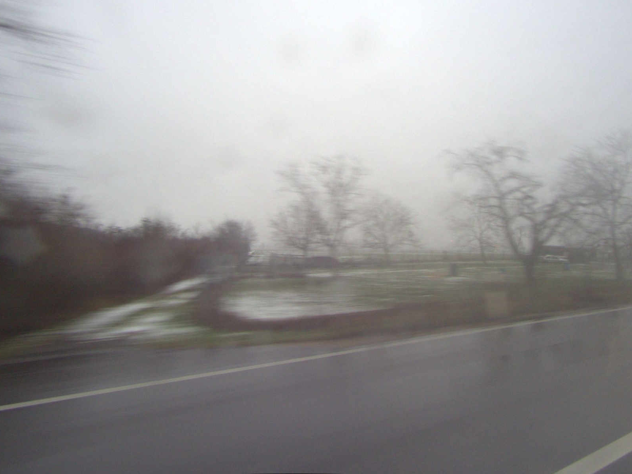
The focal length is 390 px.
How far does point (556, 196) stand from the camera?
23061mm

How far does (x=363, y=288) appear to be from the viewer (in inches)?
861

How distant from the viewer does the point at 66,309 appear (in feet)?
38.5

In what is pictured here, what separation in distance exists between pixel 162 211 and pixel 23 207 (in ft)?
35.4

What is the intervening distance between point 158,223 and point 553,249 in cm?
7237

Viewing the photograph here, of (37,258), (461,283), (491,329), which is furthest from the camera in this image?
(461,283)

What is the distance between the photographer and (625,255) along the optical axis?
21.2 metres

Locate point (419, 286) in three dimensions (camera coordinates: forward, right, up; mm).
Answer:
(22999, 5988, -2793)

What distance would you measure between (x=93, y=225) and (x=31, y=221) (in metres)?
3.31

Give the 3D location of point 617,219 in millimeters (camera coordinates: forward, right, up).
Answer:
(32836, 24425, 1344)

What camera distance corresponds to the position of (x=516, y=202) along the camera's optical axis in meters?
25.7

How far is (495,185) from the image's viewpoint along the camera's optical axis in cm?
2719

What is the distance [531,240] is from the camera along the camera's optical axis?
25.5m

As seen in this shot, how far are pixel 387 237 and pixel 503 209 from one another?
99.7 feet

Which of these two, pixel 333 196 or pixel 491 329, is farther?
pixel 333 196

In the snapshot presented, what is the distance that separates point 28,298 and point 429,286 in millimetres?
19729

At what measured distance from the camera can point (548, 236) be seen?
25608 mm

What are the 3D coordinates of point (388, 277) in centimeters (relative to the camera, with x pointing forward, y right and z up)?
(3040, 558, -303)

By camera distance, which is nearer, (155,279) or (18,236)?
(18,236)

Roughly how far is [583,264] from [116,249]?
21380 mm

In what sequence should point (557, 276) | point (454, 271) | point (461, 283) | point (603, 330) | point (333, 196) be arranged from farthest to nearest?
point (454, 271)
point (557, 276)
point (333, 196)
point (461, 283)
point (603, 330)

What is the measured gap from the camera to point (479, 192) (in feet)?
90.8

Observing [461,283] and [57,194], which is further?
[461,283]
